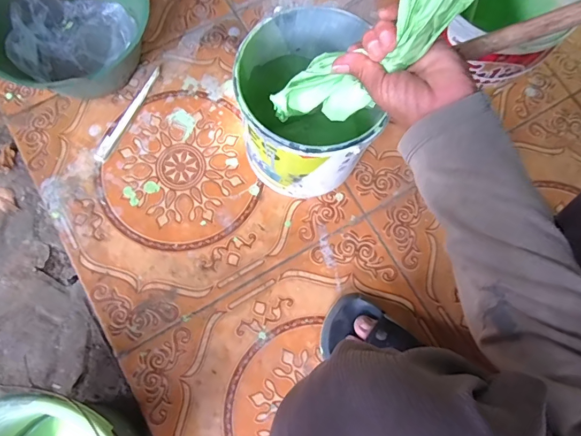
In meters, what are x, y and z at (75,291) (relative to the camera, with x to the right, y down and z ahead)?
(-0.318, 0.108, 0.573)

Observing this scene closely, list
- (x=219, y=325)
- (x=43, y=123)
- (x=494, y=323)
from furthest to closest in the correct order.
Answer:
(x=43, y=123), (x=219, y=325), (x=494, y=323)

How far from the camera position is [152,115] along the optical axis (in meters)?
0.609

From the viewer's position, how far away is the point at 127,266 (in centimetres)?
55.6

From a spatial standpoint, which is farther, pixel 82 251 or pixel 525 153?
pixel 525 153

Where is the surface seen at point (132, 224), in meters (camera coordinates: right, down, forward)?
(-0.230, 0.009, 0.568)

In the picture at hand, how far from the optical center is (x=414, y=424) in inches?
5.09

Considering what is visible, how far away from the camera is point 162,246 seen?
56.3 cm

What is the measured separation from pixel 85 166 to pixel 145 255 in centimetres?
16.9

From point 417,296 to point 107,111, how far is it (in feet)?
1.786

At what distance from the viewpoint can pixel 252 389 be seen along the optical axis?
0.529m

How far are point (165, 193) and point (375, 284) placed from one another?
0.334 metres

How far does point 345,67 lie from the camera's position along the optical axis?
368mm

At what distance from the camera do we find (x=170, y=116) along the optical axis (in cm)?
60.8

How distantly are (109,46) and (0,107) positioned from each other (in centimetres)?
19.1

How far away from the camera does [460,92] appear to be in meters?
0.310

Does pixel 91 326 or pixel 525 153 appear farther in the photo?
pixel 525 153

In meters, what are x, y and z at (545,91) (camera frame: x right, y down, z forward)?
(0.416, -0.206, 0.654)

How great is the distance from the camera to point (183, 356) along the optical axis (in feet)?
1.750

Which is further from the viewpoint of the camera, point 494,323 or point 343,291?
point 343,291

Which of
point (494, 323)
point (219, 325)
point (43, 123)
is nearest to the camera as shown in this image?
point (494, 323)

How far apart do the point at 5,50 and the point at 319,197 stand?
493 millimetres

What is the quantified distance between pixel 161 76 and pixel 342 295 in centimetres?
43.9
